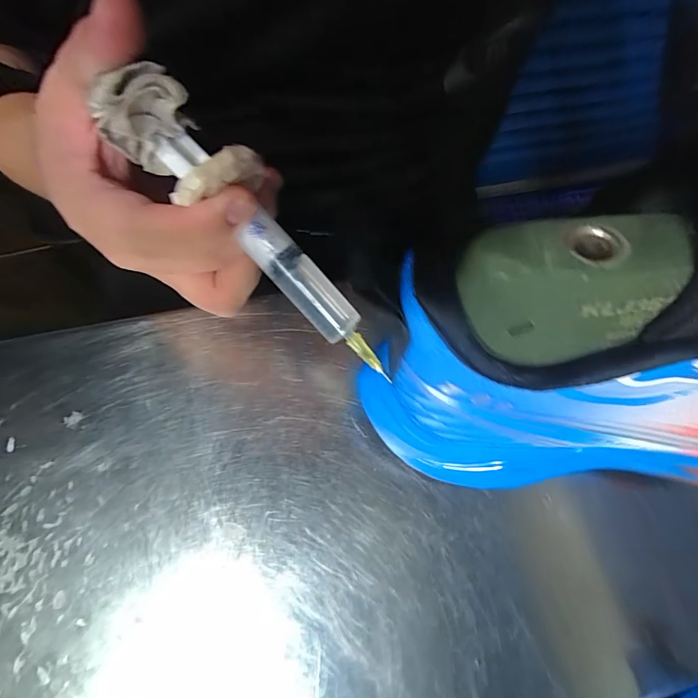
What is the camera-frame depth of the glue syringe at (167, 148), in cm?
15.0
